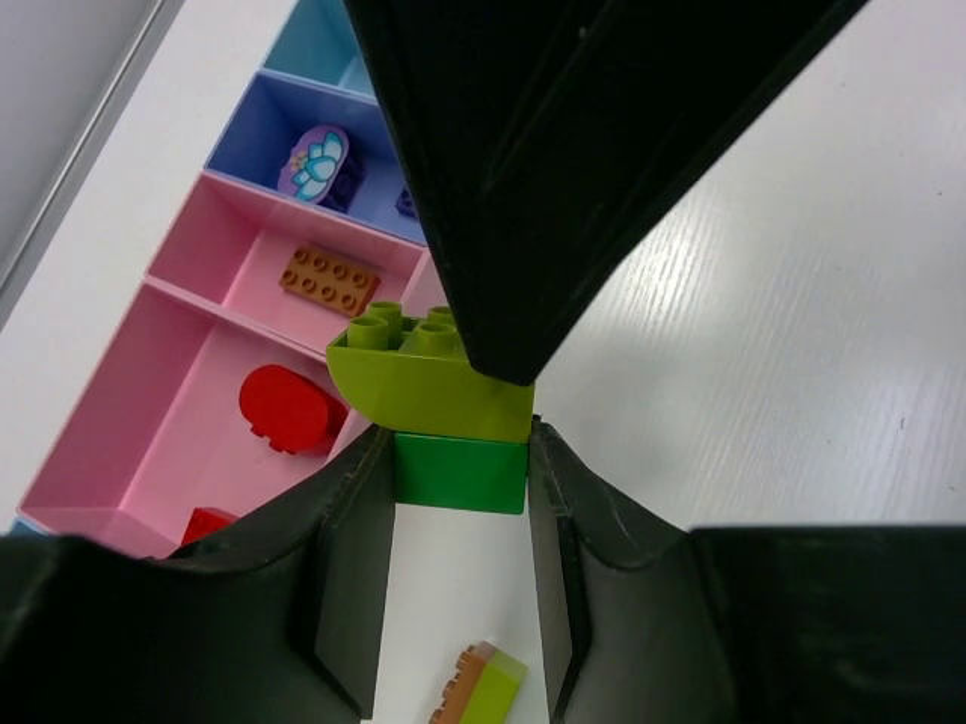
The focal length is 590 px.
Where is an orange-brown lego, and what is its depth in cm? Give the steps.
Position in the image: (334, 282)
Edge pixels: (320, 303), (339, 259)
Apparent size = sqrt((339 - 320)^2 + (303 - 259)^2) = 48 px
Real size ≈ 3.2 cm
Depth = focal length * real size / apparent size = 590 * 3.2 / 48 = 39.3 cm
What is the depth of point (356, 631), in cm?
9.9
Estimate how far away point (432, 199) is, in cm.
8.3
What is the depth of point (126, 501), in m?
0.390
